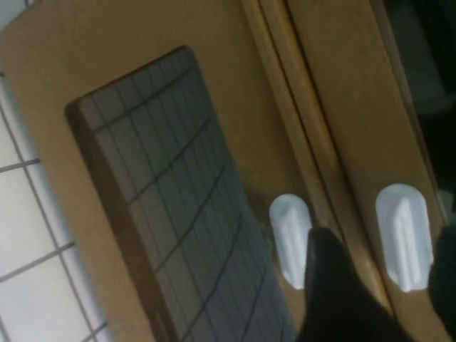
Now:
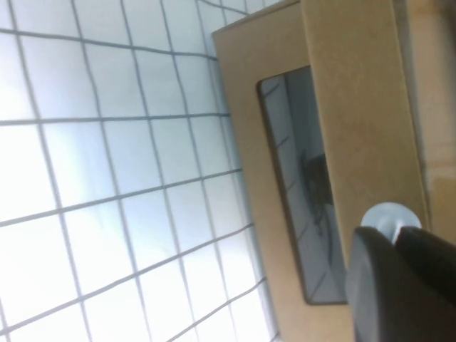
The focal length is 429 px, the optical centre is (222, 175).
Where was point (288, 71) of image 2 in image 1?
[97, 89]
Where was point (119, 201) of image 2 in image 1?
out of view
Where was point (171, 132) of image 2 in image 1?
out of view
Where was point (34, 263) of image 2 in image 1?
out of view
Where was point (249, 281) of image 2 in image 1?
out of view
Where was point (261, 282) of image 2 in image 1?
out of view
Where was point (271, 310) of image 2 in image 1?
out of view
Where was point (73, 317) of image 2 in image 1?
out of view
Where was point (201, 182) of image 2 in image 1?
out of view
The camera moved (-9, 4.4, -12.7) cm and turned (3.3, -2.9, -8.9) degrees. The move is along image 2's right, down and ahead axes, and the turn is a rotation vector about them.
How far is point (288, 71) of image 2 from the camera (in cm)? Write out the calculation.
Match in image 1: (97, 89)
Lens distortion: small
With the camera's turn undone = (97, 89) rotated by (-3.3, 2.9, 8.9) degrees = (134, 99)
Parallax in x = 134 - 288 = -154 px
Pixels from centre = 134 - 222 = -88 px
Depth = (focal length * move right - pixels from centre * move ahead) / parallax = (429 * (-9) - (-88) * (-12.7)) / (-154) = (-3861 - 1117.6) / (-154) = -4978.6 / (-154) = 32.3 cm
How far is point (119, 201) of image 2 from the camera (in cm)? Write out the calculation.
Match in image 1: out of view, so can't triangulate
Depth ~ 26.8 cm
